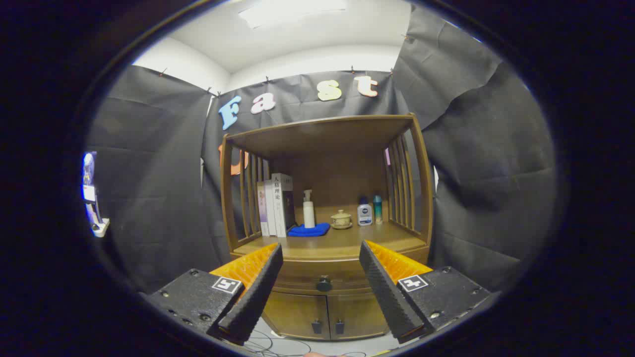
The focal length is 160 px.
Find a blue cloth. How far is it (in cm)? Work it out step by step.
Location: (298, 231)
Opposite edges: (288, 232), (329, 228)
Size in the image = √((329 - 288)² + (232 - 228)²) = 41 px
Physical size ≈ 15.6 cm
Depth = focal length · physical size / size in the image = 160 · 15.6 / 41 = 60.9 cm
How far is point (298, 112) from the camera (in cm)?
109.8
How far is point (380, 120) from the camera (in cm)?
39.0
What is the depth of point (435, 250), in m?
0.737
